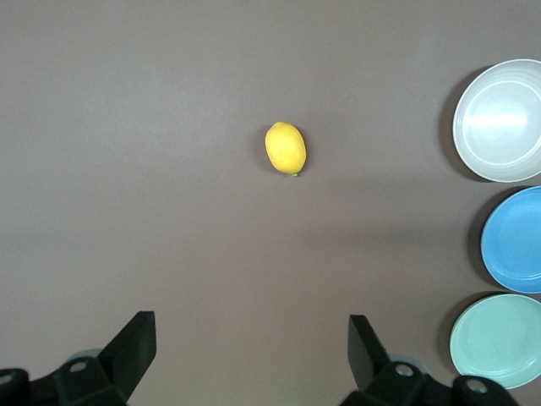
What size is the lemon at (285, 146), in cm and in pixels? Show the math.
Actual size ≈ 7.9 cm
Opposite edges: (285, 123), (285, 172)
Size in pixels = 172 - 123 = 49 px
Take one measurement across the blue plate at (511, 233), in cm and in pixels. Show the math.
Actual size ≈ 17.4 cm
Opposite edges: (510, 196), (510, 289)
Size in pixels = 289 - 196 = 93 px
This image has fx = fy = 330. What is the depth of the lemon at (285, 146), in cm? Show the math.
Distance from the camera = focal length × actual size / size in pixels = 330 × 7.9 / 49 = 53.2 cm
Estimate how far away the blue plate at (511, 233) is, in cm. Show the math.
Distance from the camera = focal length × actual size / size in pixels = 330 × 17.4 / 93 = 61.7 cm
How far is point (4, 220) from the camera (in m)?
0.61
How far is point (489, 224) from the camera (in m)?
0.58
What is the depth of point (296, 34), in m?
0.54
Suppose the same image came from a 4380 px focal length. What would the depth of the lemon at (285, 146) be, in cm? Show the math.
Distance from the camera = focal length × actual size / size in pixels = 4380 × 7.9 / 49 = 706.2 cm
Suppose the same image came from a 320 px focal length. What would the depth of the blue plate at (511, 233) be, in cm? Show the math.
Distance from the camera = focal length × actual size / size in pixels = 320 × 17.4 / 93 = 59.9 cm
